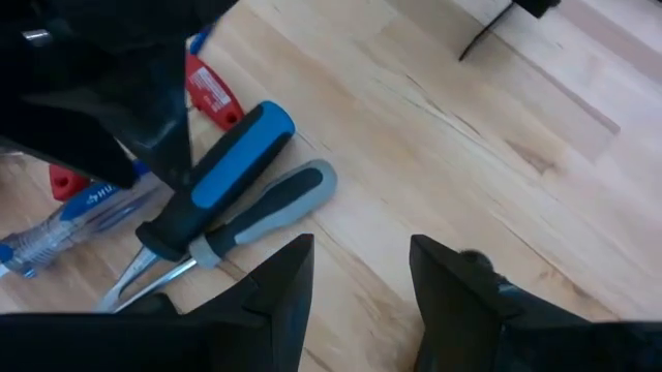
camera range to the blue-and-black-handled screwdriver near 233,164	8.1 inches
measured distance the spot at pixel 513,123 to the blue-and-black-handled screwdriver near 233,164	8.4 inches
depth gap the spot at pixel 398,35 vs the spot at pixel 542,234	1.7 inches
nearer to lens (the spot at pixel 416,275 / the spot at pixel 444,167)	the spot at pixel 416,275
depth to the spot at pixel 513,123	10.2 inches
